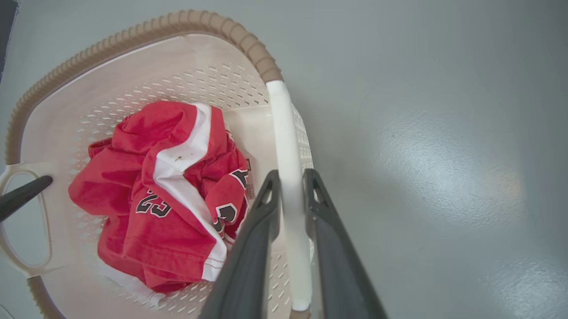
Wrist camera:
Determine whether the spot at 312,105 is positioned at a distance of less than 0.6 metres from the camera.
Yes.
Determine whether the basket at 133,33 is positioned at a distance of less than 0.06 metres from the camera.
No.
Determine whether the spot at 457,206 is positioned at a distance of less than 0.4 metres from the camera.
Yes.
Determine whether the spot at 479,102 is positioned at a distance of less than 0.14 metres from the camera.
No.
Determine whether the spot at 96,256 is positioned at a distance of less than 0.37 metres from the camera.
Yes.
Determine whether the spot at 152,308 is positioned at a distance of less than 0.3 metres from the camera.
Yes.
